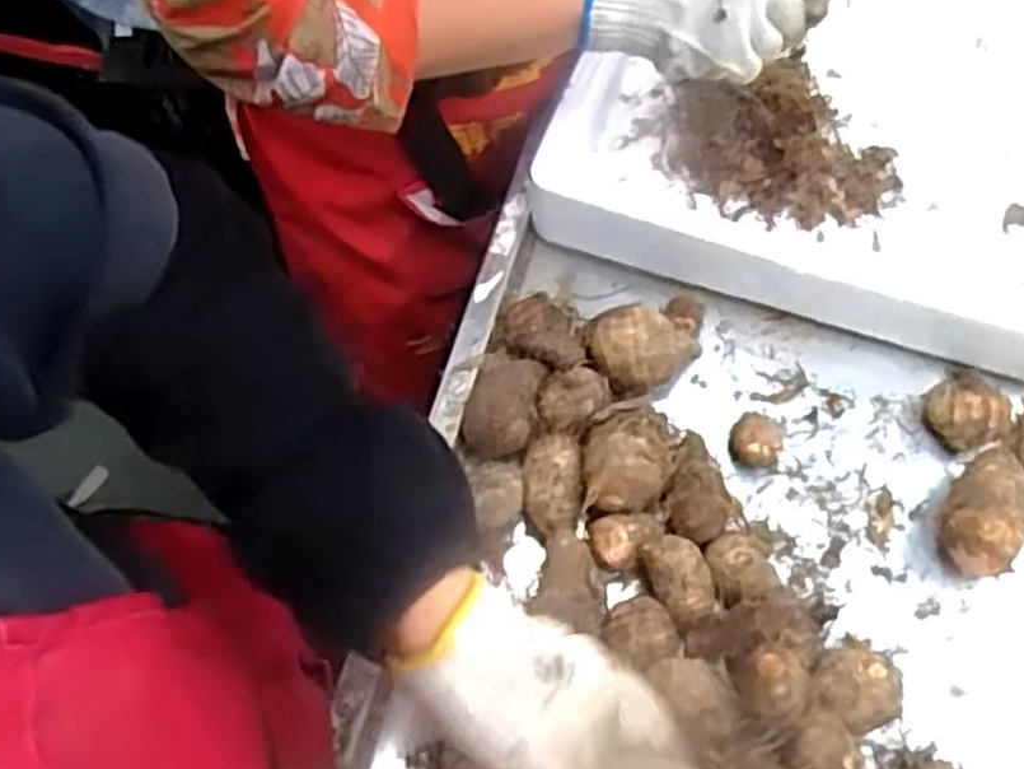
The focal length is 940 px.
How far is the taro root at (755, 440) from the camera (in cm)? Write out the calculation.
Endpoints: (755, 412), (755, 470)
Actual size ≈ 3.8 cm
Size in the image = 470 - 412 = 58 px
Distance from the camera = focal length × actual size / size in the image = 940 × 3.8 / 58 = 61.6 cm
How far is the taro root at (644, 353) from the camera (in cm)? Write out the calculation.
Endpoints: (585, 346), (700, 346)
Actual size ≈ 7.6 cm
Size in the image = 700 - 585 = 115 px
Distance from the camera = focal length × actual size / size in the image = 940 × 7.6 / 115 = 62.1 cm
